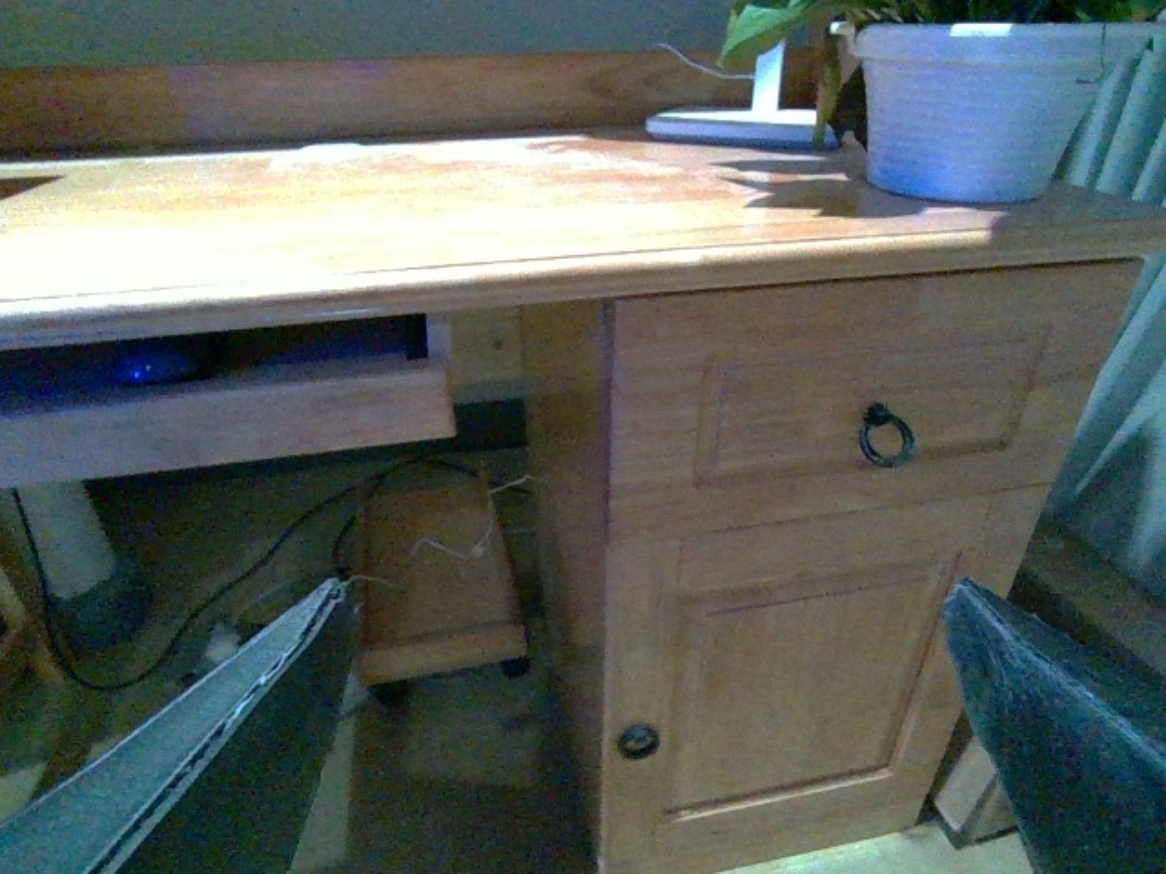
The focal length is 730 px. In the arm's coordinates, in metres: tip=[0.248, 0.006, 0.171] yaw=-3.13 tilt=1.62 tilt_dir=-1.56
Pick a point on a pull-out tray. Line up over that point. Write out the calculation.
Pull-out tray: at (221, 419)
Going straight down, the gripper lands at: (638, 855)
Gap right in the image ≈ -0.209 m
Gap up in the image ≈ 0.273 m
Image right, in the arm's axes = (cos(yaw), sin(yaw)) = (cos(-3.13), sin(-3.13)) = (-1.000, -0.012)
Image up, in the arm's axes = (-sin(yaw), cos(yaw)) = (0.012, -1.000)
Move = gap right · image right + gap up · image up = -0.209 · (-1.000, -0.012) + 0.273 · (0.012, -1.000) = (0.212, -0.270) m
Target = tip + move = (0.248, 0.006) + (0.212, -0.270) = (0.460, -0.264) m
Length of the move = √(0.212² + (-0.270)²) = 0.343 m
Already lined up (within 0.02 m)? 0.343 ≥ 0.02, so no
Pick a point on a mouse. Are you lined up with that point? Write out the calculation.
Mouse: at (137, 365)
Going straight down, the gripper lands at: (638, 855)
Gap right in the image ≈ -0.253 m
Gap up in the image ≈ 0.284 m
Image right, in the arm's axes = (cos(yaw), sin(yaw)) = (cos(-3.13), sin(-3.13)) = (-1.000, -0.012)
Image up, in the arm's axes = (-sin(yaw), cos(yaw)) = (0.012, -1.000)
Move = gap right · image right + gap up · image up = -0.253 · (-1.000, -0.012) + 0.284 · (0.012, -1.000) = (0.256, -0.281) m
Target = tip + move = (0.248, 0.006) + (0.256, -0.281) = (0.504, -0.275) m
Length of the move = √(0.256² + (-0.281)²) = 0.380 m
Lined up (within 0.02 m)? 0.380 ≥ 0.02, so no
